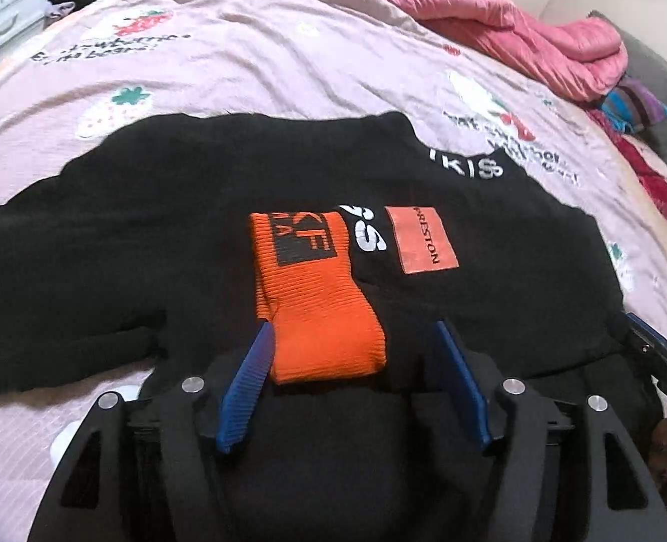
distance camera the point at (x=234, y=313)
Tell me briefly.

Maybe 12.3 cm.

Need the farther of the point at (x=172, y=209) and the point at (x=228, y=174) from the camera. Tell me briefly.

Farther: the point at (x=228, y=174)

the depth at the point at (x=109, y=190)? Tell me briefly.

Close to 13.0 cm.

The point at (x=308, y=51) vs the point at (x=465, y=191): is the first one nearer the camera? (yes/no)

no

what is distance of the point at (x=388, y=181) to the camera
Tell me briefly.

I'd estimate 20.0 cm.

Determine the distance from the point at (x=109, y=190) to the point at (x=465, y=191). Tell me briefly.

24.5 cm or so.

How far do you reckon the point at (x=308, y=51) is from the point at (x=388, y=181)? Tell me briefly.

Around 21.9 cm.

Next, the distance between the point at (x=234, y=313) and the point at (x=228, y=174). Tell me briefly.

Estimated: 8.1 cm.

